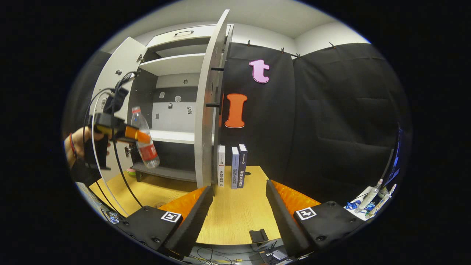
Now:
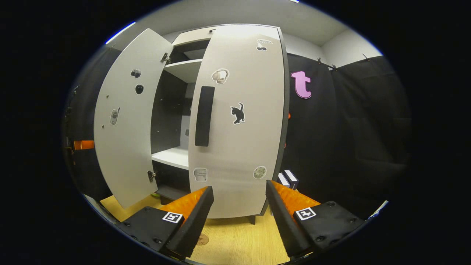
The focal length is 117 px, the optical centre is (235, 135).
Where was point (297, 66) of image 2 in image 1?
[257, 56]
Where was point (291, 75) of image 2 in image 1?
[249, 63]
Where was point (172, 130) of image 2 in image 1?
[145, 115]
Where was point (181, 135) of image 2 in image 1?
[152, 119]
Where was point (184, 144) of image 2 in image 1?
[155, 126]
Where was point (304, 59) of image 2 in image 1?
[267, 49]
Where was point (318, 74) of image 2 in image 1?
[278, 61]
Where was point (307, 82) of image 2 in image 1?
[265, 69]
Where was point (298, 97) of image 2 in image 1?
[255, 82]
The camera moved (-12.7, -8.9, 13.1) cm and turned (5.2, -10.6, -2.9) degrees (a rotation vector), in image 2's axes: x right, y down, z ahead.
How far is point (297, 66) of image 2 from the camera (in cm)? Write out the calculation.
Match in image 1: (257, 56)
Lens distortion: too large to triangulate
Depth: about 74.3 cm
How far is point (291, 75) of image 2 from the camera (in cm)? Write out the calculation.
Match in image 1: (249, 63)
Lens distortion: too large to triangulate
Depth: about 76.0 cm
